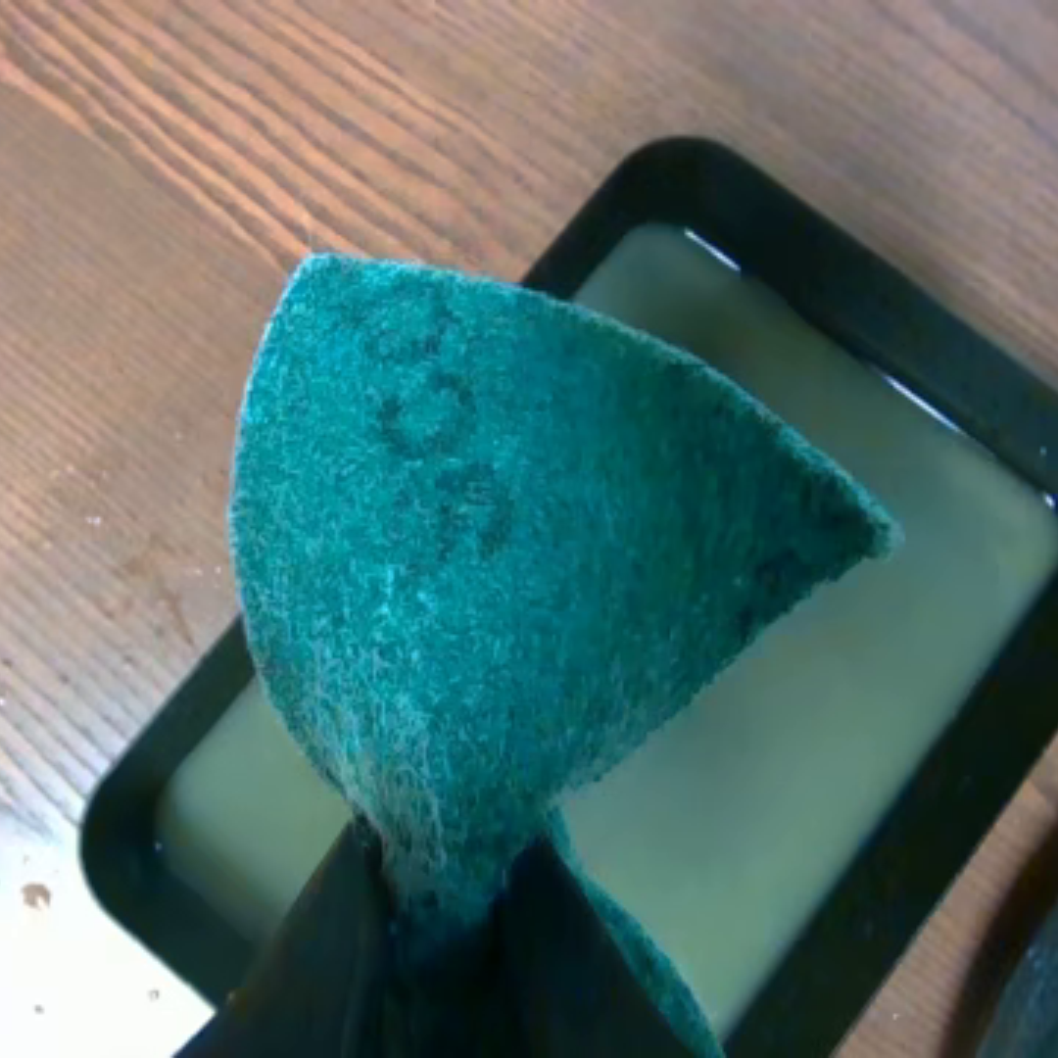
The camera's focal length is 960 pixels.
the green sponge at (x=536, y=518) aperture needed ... 4.9 cm.
